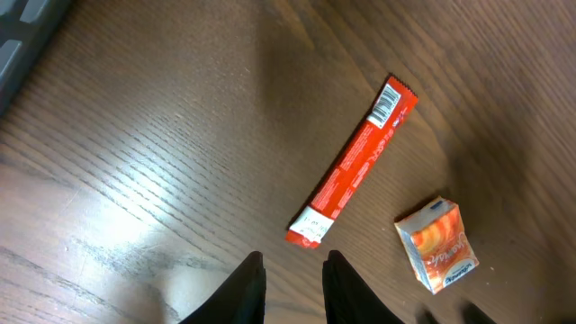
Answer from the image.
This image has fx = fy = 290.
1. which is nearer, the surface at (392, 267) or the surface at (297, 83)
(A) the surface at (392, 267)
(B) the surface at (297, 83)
(B)
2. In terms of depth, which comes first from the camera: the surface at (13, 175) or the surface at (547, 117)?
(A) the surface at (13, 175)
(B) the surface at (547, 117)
(A)
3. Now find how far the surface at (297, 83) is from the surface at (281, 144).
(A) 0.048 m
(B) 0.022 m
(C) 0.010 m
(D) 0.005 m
(A)
